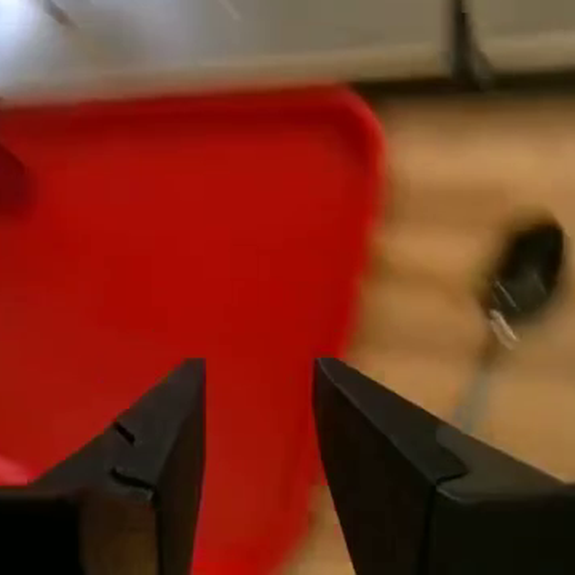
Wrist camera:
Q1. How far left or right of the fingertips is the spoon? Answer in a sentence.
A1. To be in line with the spoon, the fingertips should slide 6.4 inches right.

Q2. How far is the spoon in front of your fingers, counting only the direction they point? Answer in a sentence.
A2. Looking down the gripper's axis, the fingertips are behind the spoon by 7.0 inches.

